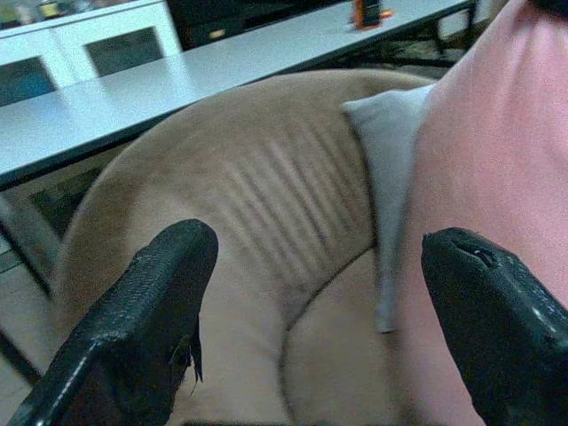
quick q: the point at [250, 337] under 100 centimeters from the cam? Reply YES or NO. YES
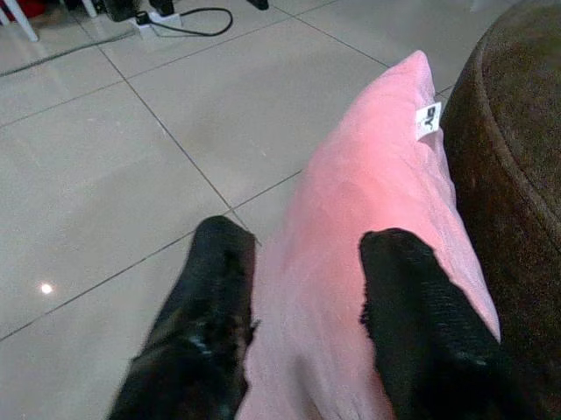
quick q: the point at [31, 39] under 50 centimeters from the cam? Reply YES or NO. NO
